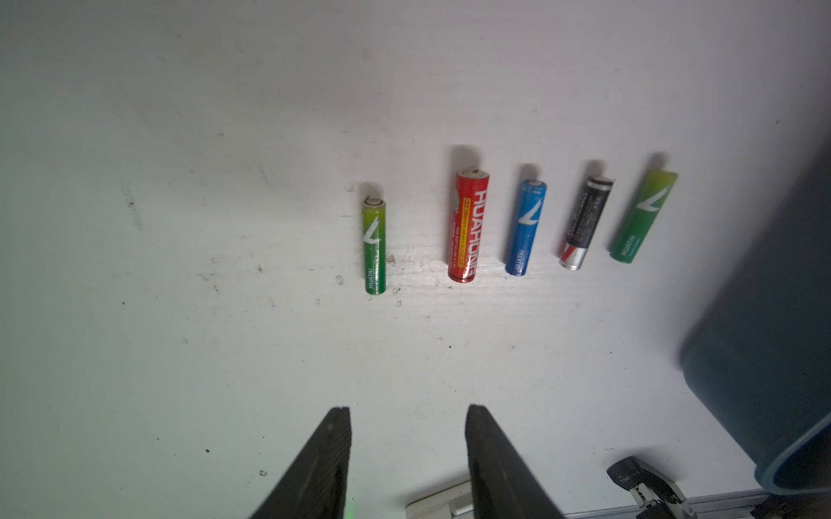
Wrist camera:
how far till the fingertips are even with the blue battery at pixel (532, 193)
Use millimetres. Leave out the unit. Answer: 60
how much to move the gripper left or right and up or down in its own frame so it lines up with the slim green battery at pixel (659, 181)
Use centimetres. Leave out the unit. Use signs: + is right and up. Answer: +11.0, +5.8
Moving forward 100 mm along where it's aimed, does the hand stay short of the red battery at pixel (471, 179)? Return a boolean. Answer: False
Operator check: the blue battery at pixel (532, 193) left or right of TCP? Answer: right
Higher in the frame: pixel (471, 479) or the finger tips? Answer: The finger tips
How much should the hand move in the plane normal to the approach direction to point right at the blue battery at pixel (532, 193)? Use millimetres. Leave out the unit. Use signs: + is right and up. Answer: +51, +54
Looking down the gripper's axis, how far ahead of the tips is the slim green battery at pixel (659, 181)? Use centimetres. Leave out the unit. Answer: 6.8
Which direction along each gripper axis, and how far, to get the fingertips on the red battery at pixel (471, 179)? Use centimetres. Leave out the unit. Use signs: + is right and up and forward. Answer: +2.3, +6.2, +5.3
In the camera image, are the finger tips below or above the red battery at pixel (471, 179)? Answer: Below
